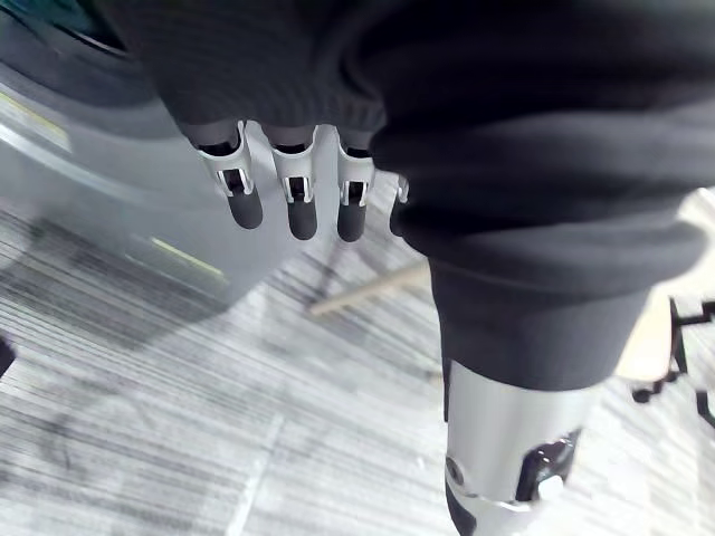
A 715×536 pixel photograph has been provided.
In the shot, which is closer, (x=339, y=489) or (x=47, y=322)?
(x=47, y=322)

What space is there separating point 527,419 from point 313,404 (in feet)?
2.05

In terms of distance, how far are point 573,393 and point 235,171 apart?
0.14 metres

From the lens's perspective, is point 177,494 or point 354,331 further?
point 354,331

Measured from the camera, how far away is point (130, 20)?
0.220ft

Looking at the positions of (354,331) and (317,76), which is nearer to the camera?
(317,76)

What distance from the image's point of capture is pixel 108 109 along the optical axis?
12.10 inches

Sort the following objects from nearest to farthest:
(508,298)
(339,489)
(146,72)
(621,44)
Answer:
(621,44) < (508,298) < (146,72) < (339,489)

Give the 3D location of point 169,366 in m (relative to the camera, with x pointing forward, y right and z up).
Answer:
(0.530, -0.307, -0.139)

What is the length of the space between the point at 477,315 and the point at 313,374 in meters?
0.62

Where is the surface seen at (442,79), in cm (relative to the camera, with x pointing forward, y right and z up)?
(4.8, 1.1, 2.8)

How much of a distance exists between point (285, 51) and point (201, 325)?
58.2 cm

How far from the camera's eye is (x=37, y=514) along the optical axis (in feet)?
1.38

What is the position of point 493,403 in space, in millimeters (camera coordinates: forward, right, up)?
(74, 28, -27)

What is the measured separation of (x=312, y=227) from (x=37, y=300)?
514 mm

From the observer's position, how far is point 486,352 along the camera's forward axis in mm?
70

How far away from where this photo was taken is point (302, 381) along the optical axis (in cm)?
63.8

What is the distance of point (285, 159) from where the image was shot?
0.479 feet

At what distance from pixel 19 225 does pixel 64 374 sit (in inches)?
8.53

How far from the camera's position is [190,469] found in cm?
51.4

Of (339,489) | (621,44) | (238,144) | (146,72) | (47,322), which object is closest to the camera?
(621,44)

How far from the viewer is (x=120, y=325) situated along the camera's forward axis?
0.51 metres

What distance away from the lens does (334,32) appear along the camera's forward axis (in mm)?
51
